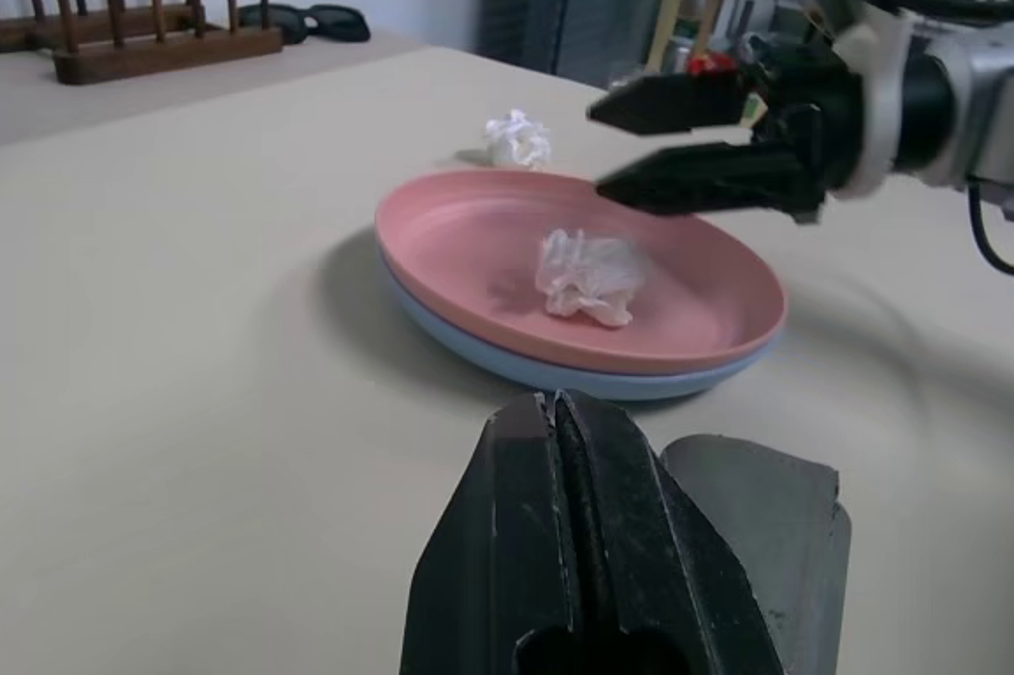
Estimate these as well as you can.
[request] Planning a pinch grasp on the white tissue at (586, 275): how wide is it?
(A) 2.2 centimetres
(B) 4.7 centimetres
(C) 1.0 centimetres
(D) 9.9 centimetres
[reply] B
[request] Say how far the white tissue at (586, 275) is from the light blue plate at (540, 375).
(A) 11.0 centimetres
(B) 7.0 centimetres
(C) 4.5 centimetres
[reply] B
